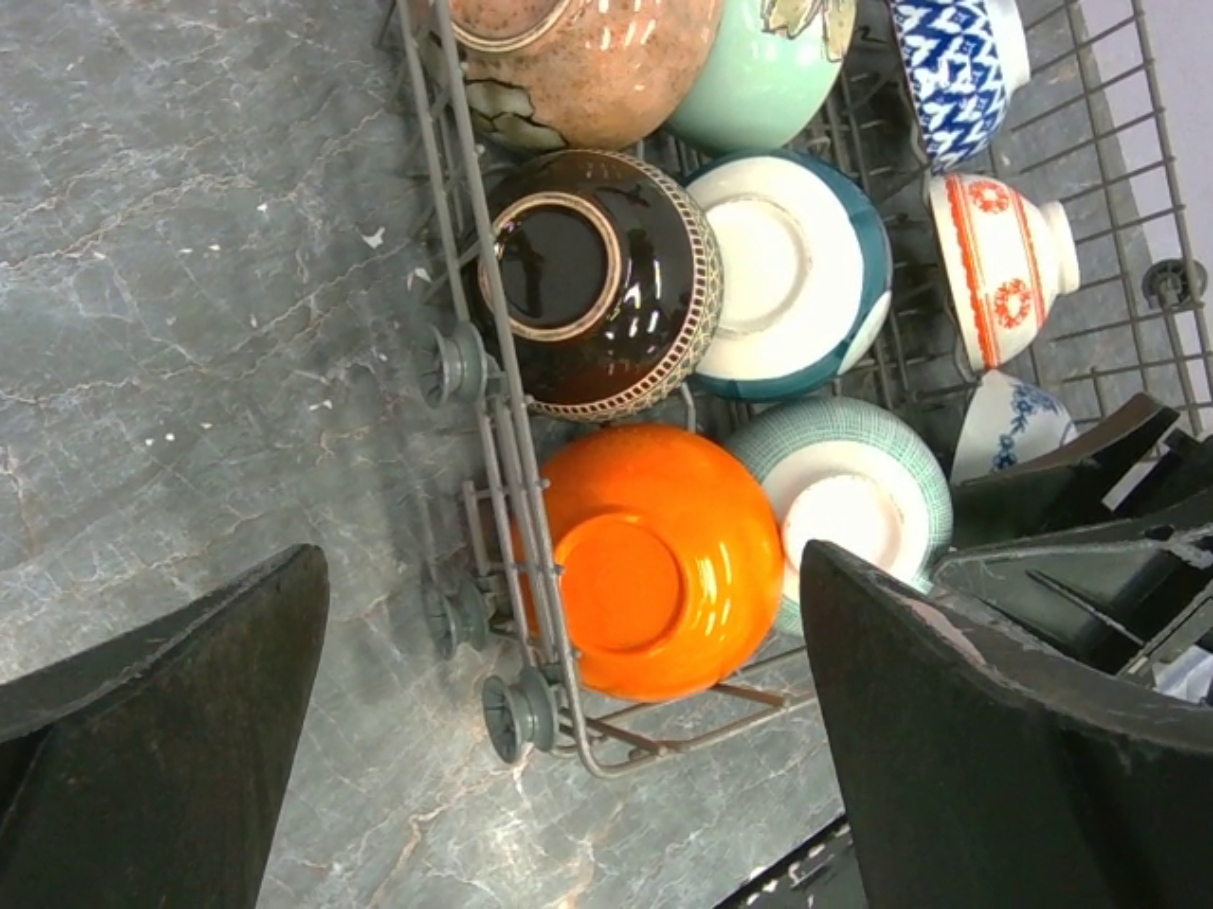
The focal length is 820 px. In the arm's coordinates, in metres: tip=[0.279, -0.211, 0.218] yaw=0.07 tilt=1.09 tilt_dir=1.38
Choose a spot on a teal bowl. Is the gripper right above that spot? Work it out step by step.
Teal bowl: at (772, 67)
Where the gripper would land: (337, 571)
Offset right in the picture: about 0.143 m
Offset up in the picture: about 0.199 m
Picture right, in the arm's axes = (cos(yaw), sin(yaw)) = (cos(0.07), sin(0.07)) = (0.998, 0.070)
Picture up, in the arm's axes = (-sin(yaw), cos(yaw)) = (-0.070, 0.998)
Move = offset right * picture right + offset up * picture up = 0.143 * (0.998, 0.070) + 0.199 * (-0.070, 0.998) = (0.129, 0.209) m
New position = tip + move = (0.279, -0.211) + (0.129, 0.209) = (0.408, -0.002) m
Distance to move = sqrt(0.129^2 + 0.209^2) = 0.246 m
Lined up (within 0.02 m)? 0.246 >= 0.02, so no
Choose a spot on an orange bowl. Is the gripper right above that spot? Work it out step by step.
Orange bowl: at (666, 534)
Where the gripper would land: (337, 571)
Offset right in the picture: about 0.098 m
Offset up in the picture: about 0.012 m
Picture right, in the arm's axes = (cos(yaw), sin(yaw)) = (cos(0.07), sin(0.07)) = (0.998, 0.070)
Picture up, in the arm's axes = (-sin(yaw), cos(yaw)) = (-0.070, 0.998)
Move = offset right * picture right + offset up * picture up = 0.098 * (0.998, 0.070) + 0.012 * (-0.070, 0.998) = (0.097, 0.019) m
New position = tip + move = (0.279, -0.211) + (0.097, 0.019) = (0.376, -0.192) m
Distance to move = sqrt(0.097^2 + 0.019^2) = 0.099 m
Lined up (within 0.02 m)? 0.099 >= 0.02, so no
